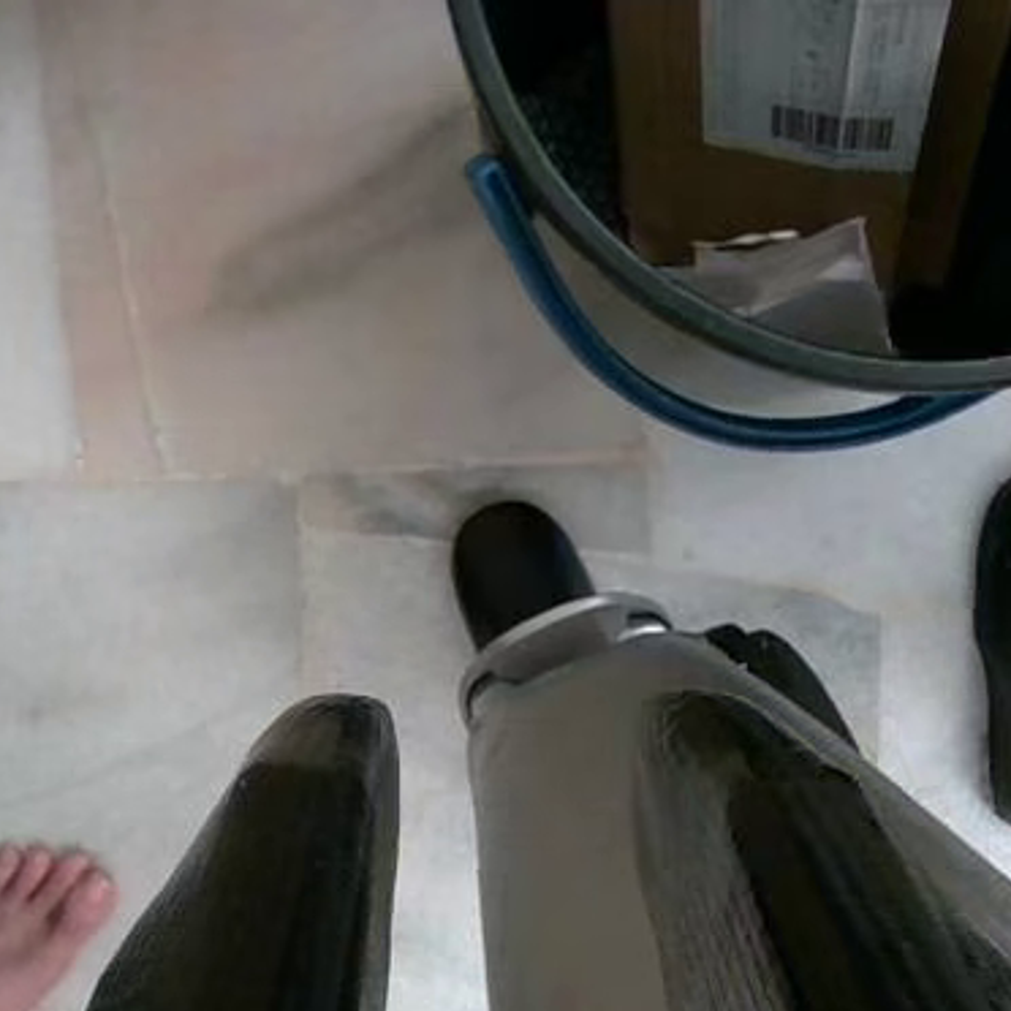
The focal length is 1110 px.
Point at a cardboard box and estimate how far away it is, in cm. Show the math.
Pixel: (770, 115)
Edge pixels: (621, 144), (979, 144)
Span in pixels = 979 - 621 = 358 px
True span ~ 15.3 cm
Depth = focal length * true span / span in pixels = 1110 * 15.3 / 358 = 47.4 cm
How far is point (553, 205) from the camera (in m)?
0.330
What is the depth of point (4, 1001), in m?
0.642
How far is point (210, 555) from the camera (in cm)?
63.9
